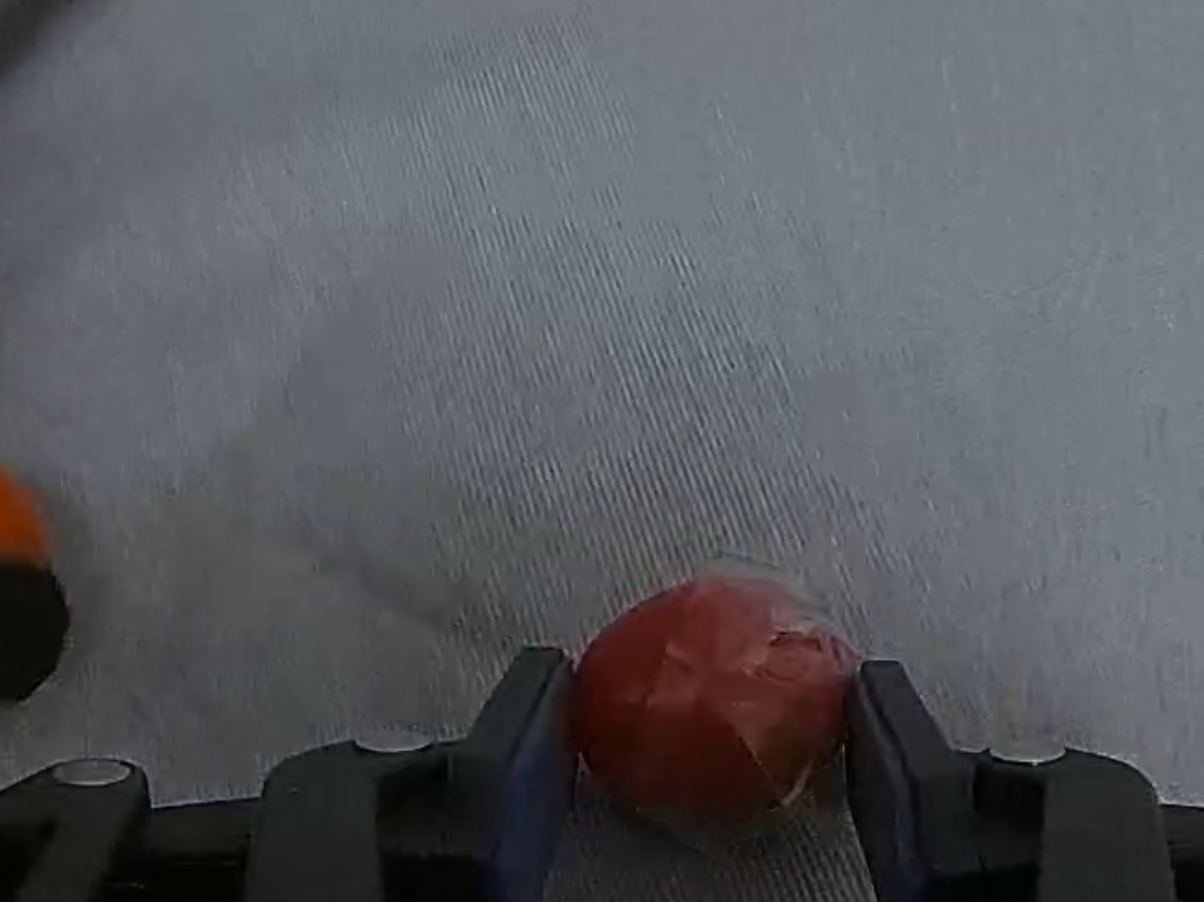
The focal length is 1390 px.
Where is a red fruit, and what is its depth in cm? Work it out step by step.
Position in the image: (712, 700)
Edges: (613, 800), (807, 605)
Size in the image = sqrt((807 - 613)**2 + (800 - 605)**2) = 275 px
Real size ~ 2.9 cm
Depth = focal length * real size / size in the image = 1390 * 2.9 / 275 = 14.7 cm
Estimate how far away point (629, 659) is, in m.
0.141
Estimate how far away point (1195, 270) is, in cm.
21.6
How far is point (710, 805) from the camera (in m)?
0.135
